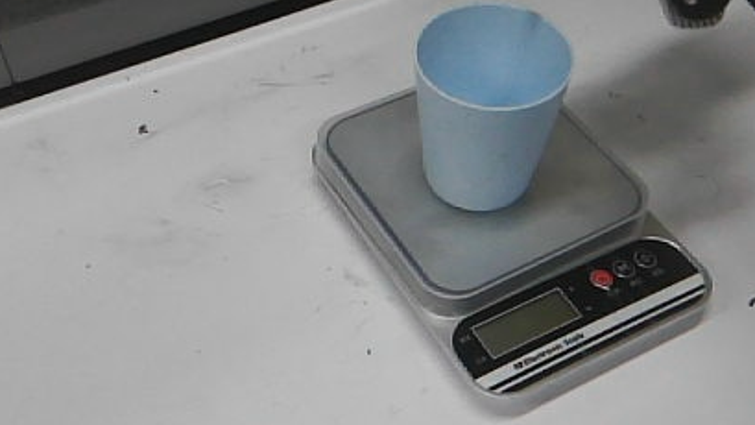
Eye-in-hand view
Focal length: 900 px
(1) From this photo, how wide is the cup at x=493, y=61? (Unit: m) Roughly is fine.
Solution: 0.07
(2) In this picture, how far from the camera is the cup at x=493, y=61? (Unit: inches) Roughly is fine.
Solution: 18
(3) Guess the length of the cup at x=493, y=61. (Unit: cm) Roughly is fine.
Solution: 10
